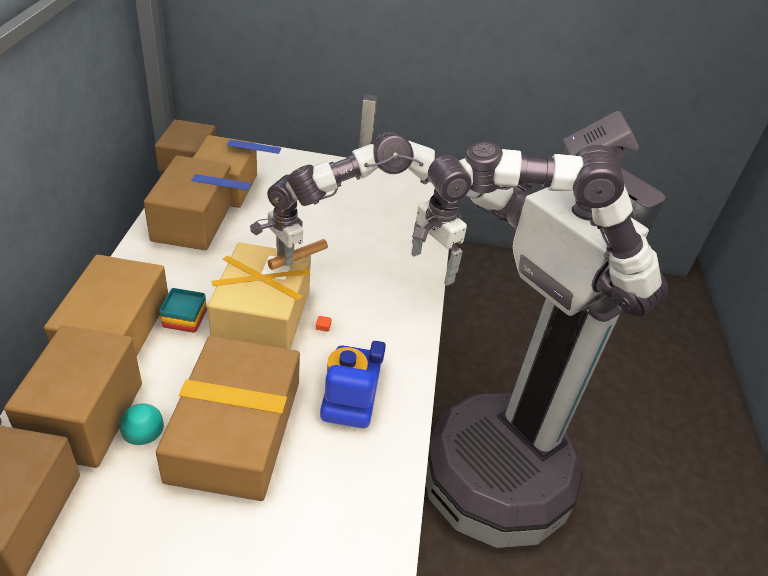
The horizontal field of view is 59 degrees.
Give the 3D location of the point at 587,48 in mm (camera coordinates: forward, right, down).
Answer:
(2862, 856, -1008)

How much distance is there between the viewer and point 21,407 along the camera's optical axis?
1.45 meters

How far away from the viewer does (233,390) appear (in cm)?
160.4

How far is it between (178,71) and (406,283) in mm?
1766

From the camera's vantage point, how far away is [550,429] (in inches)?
88.38

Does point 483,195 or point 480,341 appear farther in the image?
point 480,341

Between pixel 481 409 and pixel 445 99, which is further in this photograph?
pixel 445 99

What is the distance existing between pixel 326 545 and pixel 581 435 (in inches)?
60.97

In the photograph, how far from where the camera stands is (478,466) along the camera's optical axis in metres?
2.27

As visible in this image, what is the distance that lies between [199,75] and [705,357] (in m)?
2.69

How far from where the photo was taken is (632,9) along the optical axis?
2.74m

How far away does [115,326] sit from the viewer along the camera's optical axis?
171.9 centimetres

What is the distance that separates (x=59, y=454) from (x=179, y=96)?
2258mm

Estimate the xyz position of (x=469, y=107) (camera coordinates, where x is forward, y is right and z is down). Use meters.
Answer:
(3.106, 0.390, -0.824)

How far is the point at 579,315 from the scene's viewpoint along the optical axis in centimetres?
194.8

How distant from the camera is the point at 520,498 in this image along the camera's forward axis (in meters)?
2.20

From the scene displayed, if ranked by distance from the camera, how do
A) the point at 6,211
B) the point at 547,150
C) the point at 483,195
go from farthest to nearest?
1. the point at 547,150
2. the point at 6,211
3. the point at 483,195

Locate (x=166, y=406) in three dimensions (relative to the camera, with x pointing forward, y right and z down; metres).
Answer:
(1.712, -0.547, 0.298)

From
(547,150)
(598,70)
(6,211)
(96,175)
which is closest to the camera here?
(6,211)

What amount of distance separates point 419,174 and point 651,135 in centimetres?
182.0

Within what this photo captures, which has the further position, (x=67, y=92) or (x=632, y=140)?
(x=67, y=92)

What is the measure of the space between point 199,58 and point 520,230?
2041 millimetres

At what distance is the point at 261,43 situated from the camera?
3038 mm
